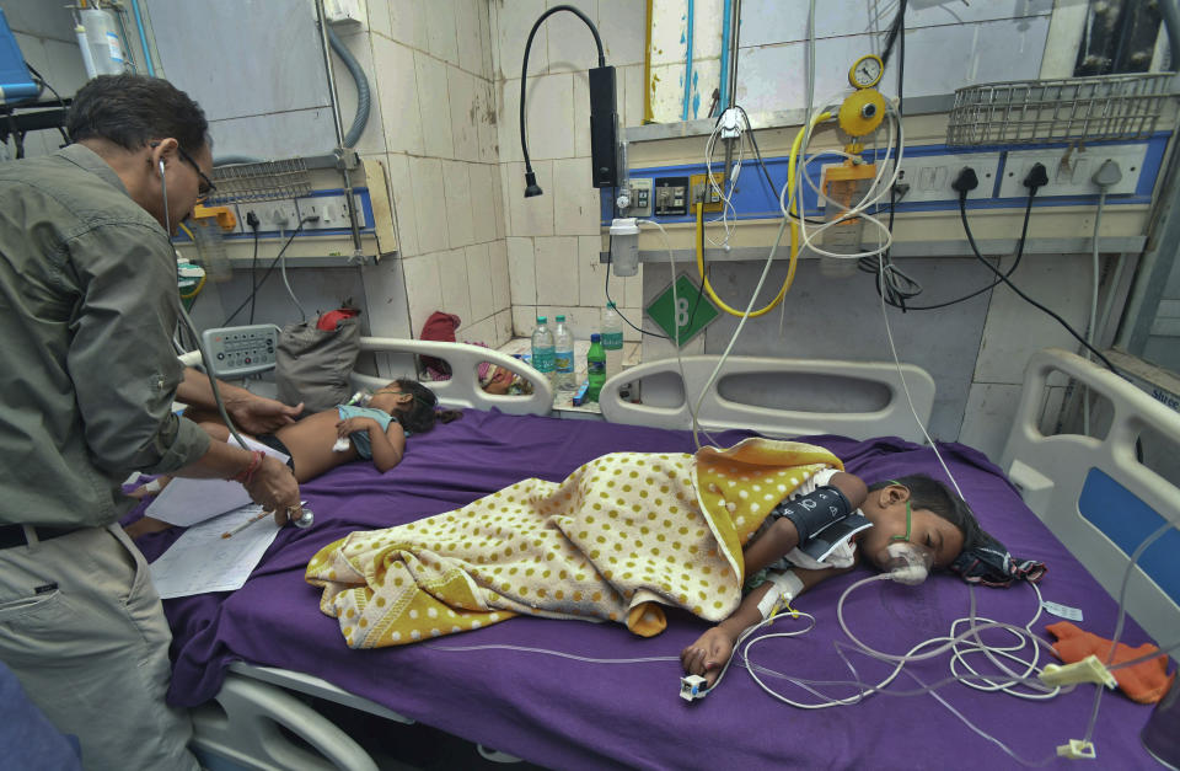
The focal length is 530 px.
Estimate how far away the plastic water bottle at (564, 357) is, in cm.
253.1
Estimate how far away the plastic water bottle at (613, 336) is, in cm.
225.8
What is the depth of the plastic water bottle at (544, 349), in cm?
241.6
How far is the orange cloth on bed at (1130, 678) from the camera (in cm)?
98.1
